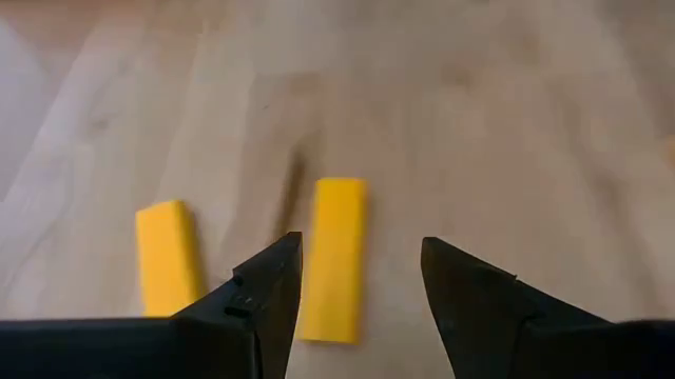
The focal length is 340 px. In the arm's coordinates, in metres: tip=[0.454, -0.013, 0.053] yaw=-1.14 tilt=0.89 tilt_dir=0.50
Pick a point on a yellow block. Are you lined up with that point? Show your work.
Yellow block: at (333, 275)
Where the gripper would land if lowered vertically: (373, 296)
Offset right in the picture ≈ -0.017 m
Offset up in the picture ≈ 0.006 m
Picture right, in the arm's axes = (cos(yaw), sin(yaw)) = (cos(-1.14), sin(-1.14)) = (0.418, -0.909)
Picture up, in the arm's axes = (-sin(yaw), cos(yaw)) = (0.909, 0.418)
Move = offset right × picture right + offset up × picture up = -0.017 × (0.418, -0.909) + 0.006 × (0.909, 0.418) = (-0.002, 0.018) m
Goal = tip + move = (0.454, -0.013) + (-0.002, 0.018) = (0.452, 0.005) m
Length of the move = √((-0.002)² + 0.018²) = 0.018 m
Lined up (within 0.02 m)? 0.018 < 0.02, so yes
